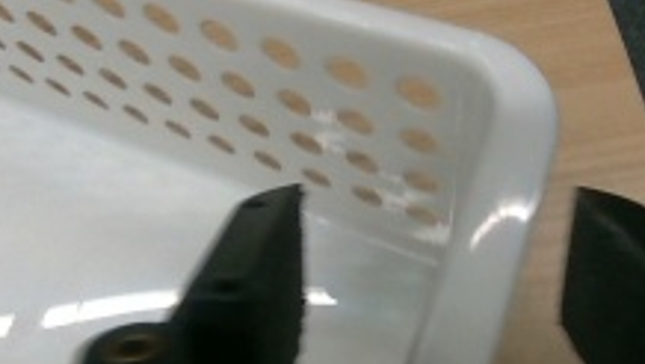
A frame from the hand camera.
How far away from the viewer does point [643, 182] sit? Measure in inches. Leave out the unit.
7.1
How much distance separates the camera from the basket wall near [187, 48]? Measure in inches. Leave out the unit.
6.2
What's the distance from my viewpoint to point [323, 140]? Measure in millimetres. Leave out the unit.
162
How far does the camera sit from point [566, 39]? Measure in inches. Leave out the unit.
8.3
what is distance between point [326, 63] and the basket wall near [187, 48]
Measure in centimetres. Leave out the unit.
4.4
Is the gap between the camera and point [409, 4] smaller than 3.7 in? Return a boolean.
False
